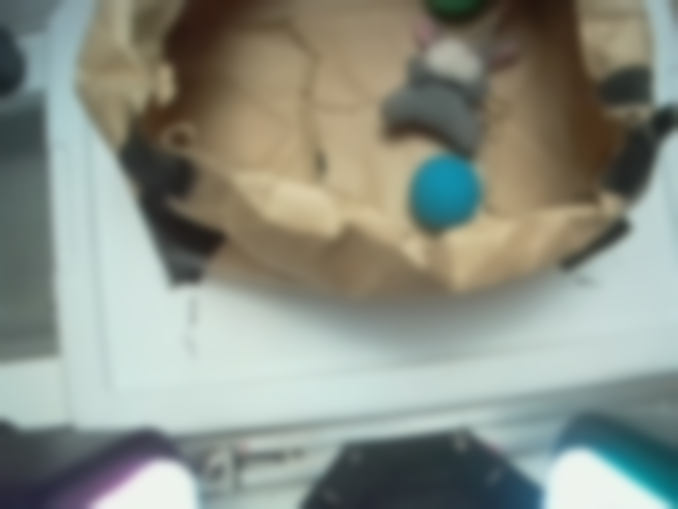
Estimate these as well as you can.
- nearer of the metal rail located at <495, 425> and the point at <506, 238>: The point at <506, 238>.
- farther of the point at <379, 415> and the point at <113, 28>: The point at <379, 415>.
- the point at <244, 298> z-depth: 29.4 cm.
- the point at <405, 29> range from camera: 31.3 cm.
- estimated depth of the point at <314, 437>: 27.6 cm.
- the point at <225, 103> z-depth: 31.2 cm.
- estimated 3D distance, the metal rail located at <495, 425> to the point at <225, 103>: 26.0 cm.
